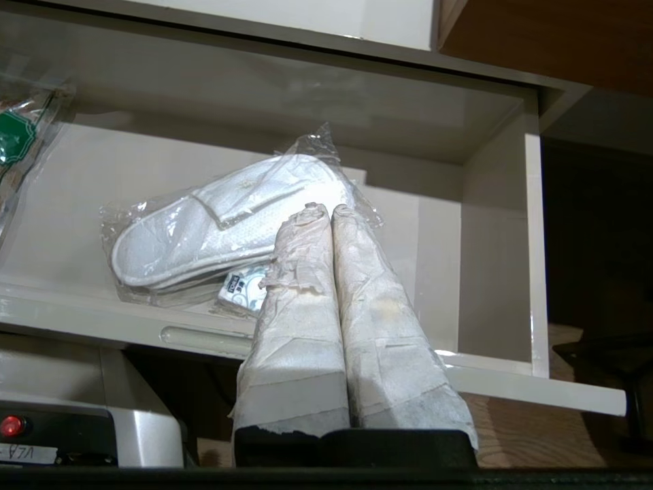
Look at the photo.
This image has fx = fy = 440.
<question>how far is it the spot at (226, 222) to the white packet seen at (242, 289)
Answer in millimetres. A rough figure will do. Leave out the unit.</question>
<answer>73</answer>
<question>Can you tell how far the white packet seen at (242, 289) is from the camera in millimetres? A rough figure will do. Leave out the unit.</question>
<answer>462</answer>
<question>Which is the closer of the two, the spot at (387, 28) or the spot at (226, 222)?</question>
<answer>spot at (387, 28)</answer>
